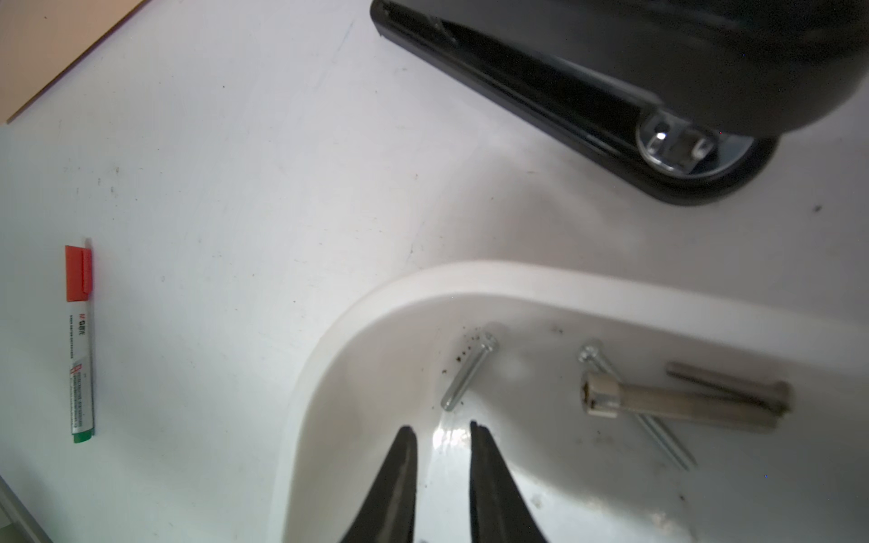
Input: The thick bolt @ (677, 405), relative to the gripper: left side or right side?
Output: The thick bolt @ (677, 405)? right.
